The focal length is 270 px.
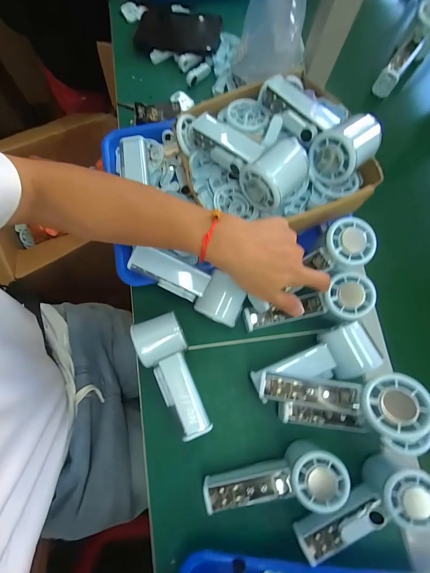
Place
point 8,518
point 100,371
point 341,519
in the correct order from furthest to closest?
point 100,371 > point 341,519 > point 8,518

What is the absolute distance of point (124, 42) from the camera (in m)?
0.502

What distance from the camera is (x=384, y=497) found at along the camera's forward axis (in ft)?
0.941

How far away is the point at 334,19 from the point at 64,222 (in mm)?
415

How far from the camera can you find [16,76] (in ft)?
3.575

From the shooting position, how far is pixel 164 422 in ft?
1.175

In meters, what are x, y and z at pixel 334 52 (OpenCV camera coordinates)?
(0.162, -0.321, 0.410)

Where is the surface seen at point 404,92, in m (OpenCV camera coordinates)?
(0.373, -0.383, 0.596)

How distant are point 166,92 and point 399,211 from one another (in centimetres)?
62.0

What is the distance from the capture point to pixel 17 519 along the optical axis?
20.7 cm

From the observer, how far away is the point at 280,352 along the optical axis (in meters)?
0.378

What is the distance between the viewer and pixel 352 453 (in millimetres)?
349

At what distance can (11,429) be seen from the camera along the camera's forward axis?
222 mm

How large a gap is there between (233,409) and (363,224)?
276 millimetres

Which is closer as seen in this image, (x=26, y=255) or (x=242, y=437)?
(x=242, y=437)

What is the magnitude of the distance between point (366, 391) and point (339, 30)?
1.472 feet

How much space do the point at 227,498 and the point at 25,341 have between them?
0.283m

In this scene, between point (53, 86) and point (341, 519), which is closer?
point (341, 519)

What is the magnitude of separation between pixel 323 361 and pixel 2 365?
1.123 ft

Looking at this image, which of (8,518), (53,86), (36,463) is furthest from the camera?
(53,86)

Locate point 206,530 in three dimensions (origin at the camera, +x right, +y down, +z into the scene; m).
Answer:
(-0.011, 0.309, 0.328)

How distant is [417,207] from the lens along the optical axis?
0.716 meters

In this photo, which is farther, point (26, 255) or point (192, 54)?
point (26, 255)
